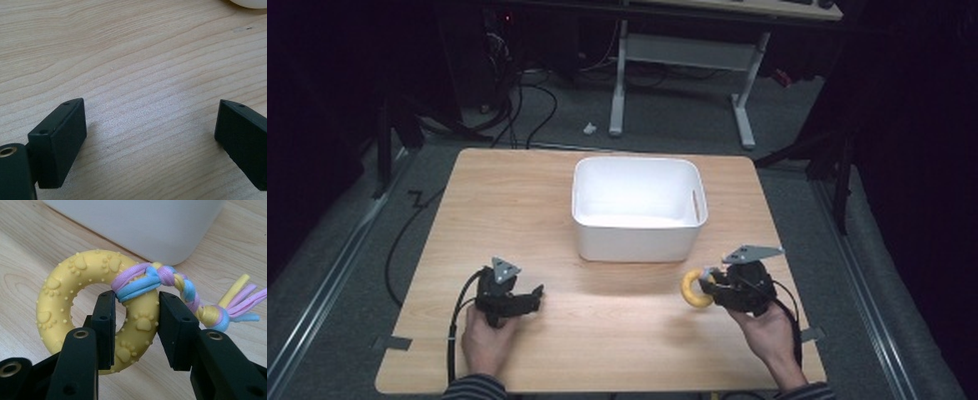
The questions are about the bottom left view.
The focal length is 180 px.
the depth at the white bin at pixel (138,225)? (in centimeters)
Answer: 18.9 cm.
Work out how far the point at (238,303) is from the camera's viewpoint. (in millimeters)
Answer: About 120 mm from the camera.
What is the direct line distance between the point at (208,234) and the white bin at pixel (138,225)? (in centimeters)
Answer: Roughly 11.6 cm in a straight line.
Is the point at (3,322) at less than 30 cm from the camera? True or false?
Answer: true
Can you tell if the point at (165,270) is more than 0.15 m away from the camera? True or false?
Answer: false
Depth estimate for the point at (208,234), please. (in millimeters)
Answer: The point at (208,234) sits about 252 mm away.
